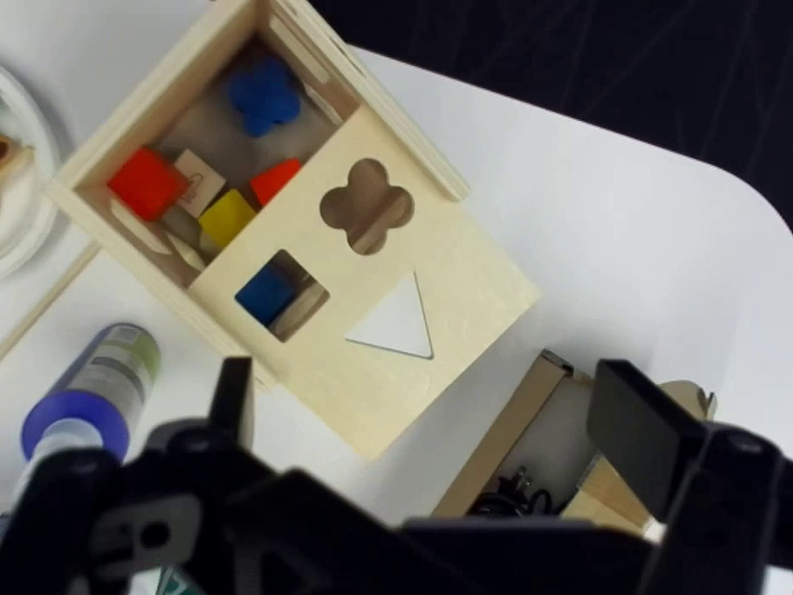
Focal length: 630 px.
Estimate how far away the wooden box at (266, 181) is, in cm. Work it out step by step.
True size ~ 21.1 cm
Endpoints: (149, 74), (468, 366)
Apparent size = sqrt((468 - 149)**2 + (366 - 74)**2) = 432 px
Depth = focal length * true size / apparent size = 630 * 21.1 / 432 = 30.8 cm
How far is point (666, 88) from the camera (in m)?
1.225
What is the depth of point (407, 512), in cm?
48.6
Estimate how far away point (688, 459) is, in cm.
11.9
